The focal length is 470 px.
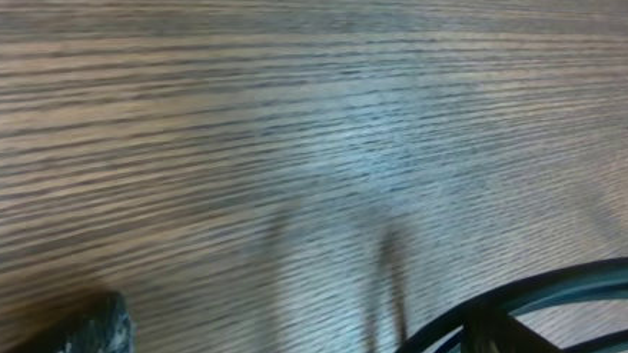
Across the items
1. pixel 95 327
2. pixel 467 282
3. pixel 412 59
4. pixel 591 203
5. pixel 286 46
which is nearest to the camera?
pixel 95 327

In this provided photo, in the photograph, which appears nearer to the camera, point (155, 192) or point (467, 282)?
point (155, 192)

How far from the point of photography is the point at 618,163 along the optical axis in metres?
0.209

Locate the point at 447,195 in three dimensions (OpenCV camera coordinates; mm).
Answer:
(43, 6, 151)

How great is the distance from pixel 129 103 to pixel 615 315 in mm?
236

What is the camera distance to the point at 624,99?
0.672ft

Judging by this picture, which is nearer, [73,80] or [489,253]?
[73,80]

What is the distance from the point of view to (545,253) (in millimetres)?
186

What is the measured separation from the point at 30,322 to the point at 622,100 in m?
0.231

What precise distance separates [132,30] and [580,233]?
190 mm

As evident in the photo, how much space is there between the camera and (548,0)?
168 millimetres

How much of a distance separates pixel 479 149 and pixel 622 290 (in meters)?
0.057

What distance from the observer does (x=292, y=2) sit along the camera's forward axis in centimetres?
11.2

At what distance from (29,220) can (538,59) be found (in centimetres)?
16.6

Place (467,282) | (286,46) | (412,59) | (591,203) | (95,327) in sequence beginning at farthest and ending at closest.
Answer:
(591,203) > (467,282) > (412,59) > (286,46) > (95,327)

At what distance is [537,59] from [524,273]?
80 mm

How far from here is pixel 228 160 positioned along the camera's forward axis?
0.109 meters

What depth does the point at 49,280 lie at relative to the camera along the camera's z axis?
0.092 meters

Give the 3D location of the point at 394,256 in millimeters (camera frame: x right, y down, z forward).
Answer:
(24, 24, 142)

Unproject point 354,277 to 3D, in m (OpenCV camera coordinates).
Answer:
(0.011, 0.029, 0.134)

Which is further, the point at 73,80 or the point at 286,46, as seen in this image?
the point at 286,46

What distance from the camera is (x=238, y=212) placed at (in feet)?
0.368

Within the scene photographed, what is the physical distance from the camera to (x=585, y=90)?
0.615 feet
